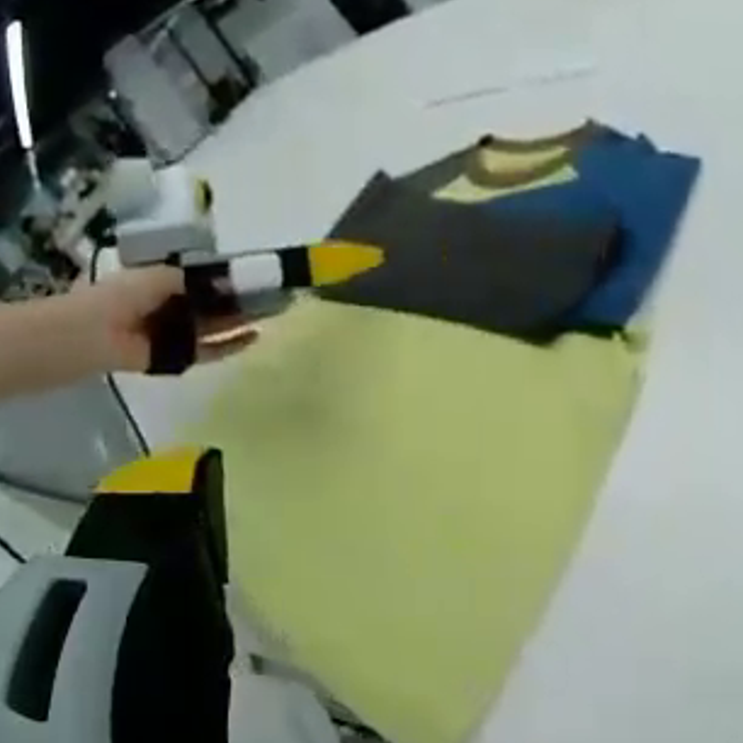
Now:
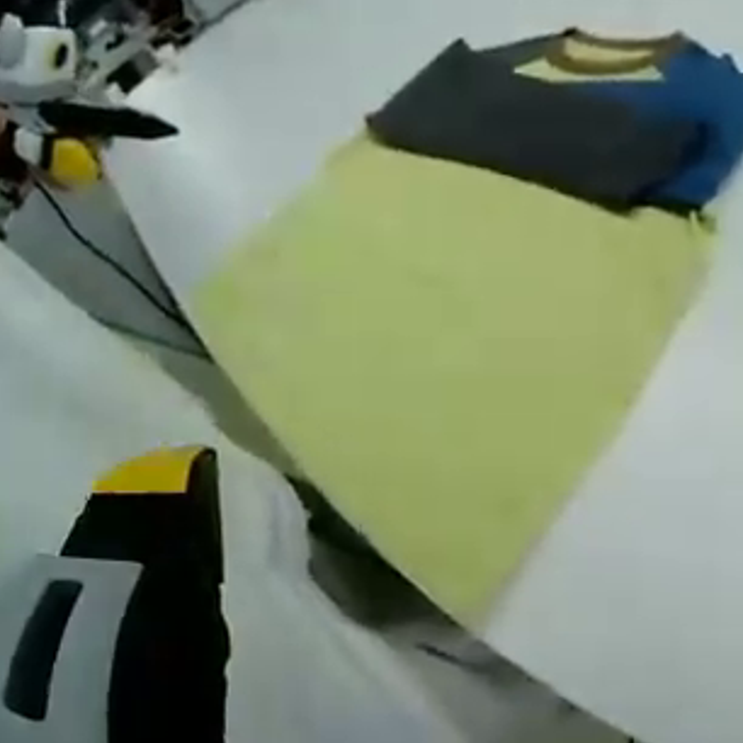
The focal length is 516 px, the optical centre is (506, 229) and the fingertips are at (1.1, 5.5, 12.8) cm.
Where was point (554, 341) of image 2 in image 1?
[490, 496]
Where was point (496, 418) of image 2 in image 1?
[444, 581]
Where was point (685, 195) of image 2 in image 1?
[606, 315]
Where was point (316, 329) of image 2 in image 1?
[276, 503]
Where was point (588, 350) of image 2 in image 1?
[524, 503]
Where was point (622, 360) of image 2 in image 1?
[564, 499]
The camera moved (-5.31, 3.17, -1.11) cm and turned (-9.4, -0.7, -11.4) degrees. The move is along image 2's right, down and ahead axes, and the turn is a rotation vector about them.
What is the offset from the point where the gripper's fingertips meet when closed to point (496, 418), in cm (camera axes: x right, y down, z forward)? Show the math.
In image 1: (444, 581)
Lens distortion: too large to triangulate
Depth by eye ≈ 24.2 cm
Right of the camera ≈ -0.5 cm
Down from the camera ≈ 9.3 cm
Offset = (right, down, depth) − fingertips = (-0.5, 9.3, 24.2) − (1.1, 5.5, 12.8) = (-1.6, 3.8, 11.4) cm
Would closing now pinch that exact spot? no
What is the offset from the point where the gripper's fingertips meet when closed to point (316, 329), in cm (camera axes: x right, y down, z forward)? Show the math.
In image 1: (276, 503)
Lens distortion: too large to triangulate
Depth by eye ≈ 32.7 cm
Right of the camera ≈ -12.8 cm
Down from the camera ≈ 6.7 cm
Offset = (right, down, depth) − fingertips = (-12.8, 6.7, 32.7) − (1.1, 5.5, 12.8) = (-13.9, 1.2, 19.9) cm
Would closing now pinch that exact spot? no
